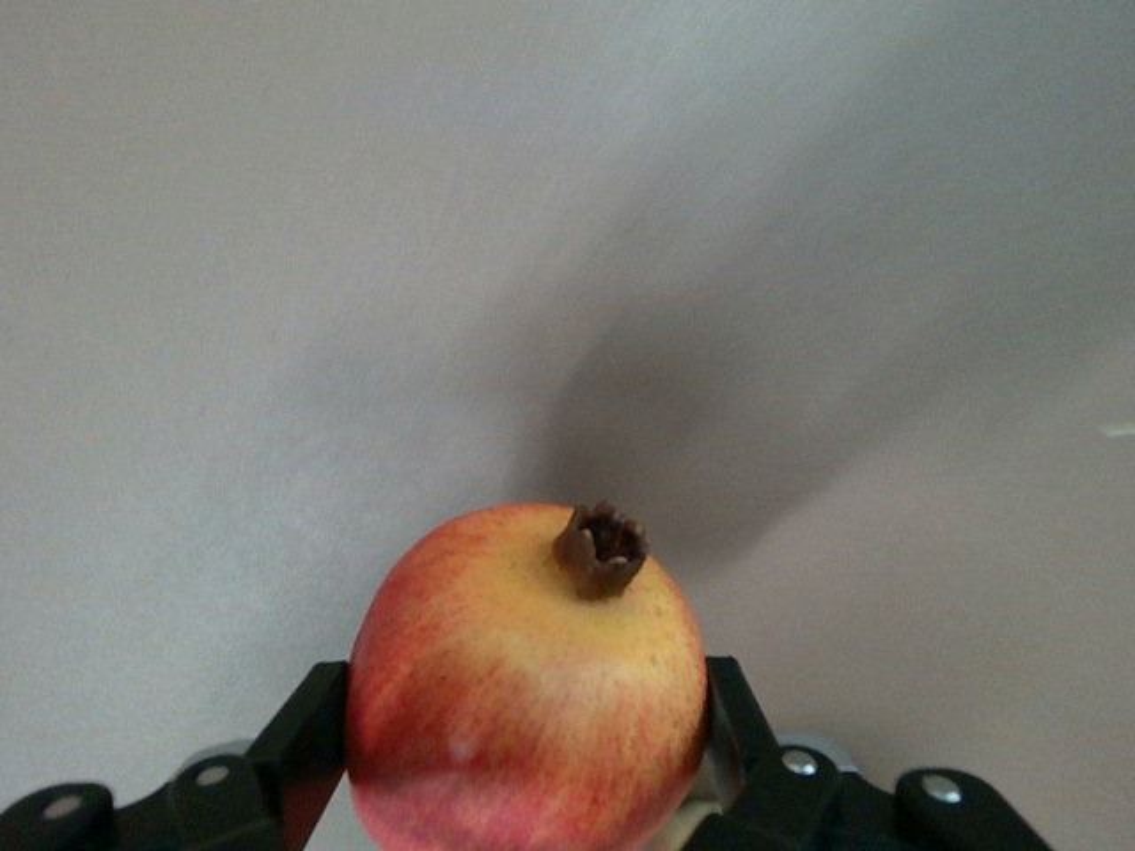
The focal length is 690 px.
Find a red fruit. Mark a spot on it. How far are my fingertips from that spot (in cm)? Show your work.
Where the fingertips would meet: at (526, 678), depth ≈ 16.4 cm
Red fruit: at (525, 699), depth ≈ 12.3 cm
Ahead = object depth - fingertip depth = 12.3 - 16.4 = -4.1 cm
Right of the fingertips ≈ 0.3 cm
Down from the fingertips ≈ -1.1 cm
Distance = sqrt(ahead^2 + right^2 + down^2) = sqrt((-4.1)^2 + 0.3^2 + (-1.1)^2) = 4.3 cm
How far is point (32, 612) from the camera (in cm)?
23.7
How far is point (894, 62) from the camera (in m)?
0.17
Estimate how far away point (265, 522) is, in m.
0.22
